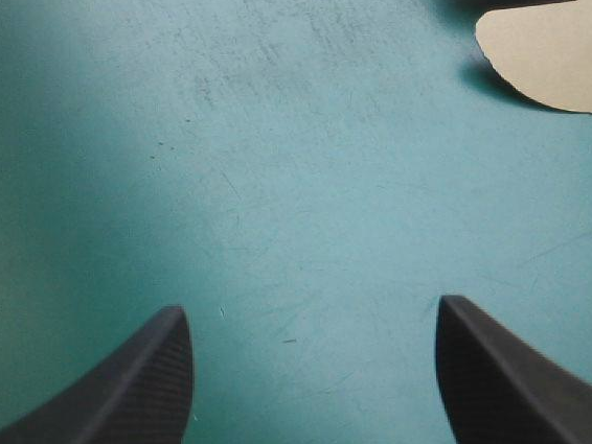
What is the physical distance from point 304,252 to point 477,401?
0.289m

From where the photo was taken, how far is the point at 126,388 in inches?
3.36

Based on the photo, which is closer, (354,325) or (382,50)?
(354,325)

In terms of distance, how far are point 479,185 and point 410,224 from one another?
0.218ft

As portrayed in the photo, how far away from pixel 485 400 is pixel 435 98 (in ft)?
1.253

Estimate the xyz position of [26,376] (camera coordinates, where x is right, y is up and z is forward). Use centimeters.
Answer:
(-17.6, -10.1, 35.1)

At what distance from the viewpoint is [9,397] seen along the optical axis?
1.134 feet

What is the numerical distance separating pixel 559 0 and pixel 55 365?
0.511 m

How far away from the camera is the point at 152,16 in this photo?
471 millimetres

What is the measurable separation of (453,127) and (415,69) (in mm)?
66

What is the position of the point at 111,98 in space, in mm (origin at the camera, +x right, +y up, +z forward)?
(-155, 104, 437)

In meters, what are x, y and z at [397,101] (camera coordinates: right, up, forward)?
(0.087, 0.103, 0.437)

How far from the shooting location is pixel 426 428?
339mm

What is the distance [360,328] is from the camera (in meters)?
0.363

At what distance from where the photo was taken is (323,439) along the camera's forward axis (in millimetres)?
336

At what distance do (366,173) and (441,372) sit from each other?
0.994 feet

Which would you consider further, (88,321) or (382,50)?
(382,50)

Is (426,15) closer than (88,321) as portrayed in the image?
No

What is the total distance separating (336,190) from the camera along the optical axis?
40.4cm

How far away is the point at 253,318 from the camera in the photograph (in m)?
0.366

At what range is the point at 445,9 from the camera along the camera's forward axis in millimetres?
477
